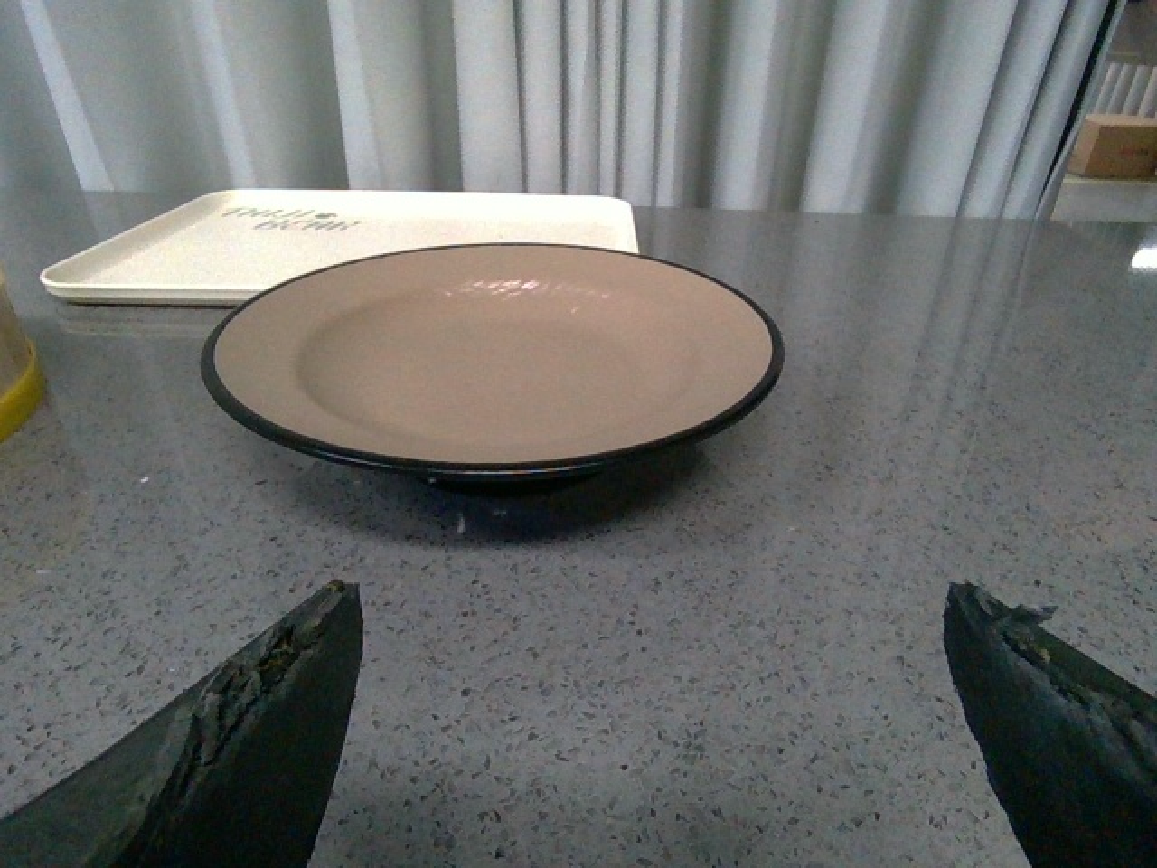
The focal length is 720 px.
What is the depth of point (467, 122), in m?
0.668
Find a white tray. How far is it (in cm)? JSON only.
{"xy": [273, 235], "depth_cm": 57.6}
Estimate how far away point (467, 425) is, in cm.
29.6
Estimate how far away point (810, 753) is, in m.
0.183
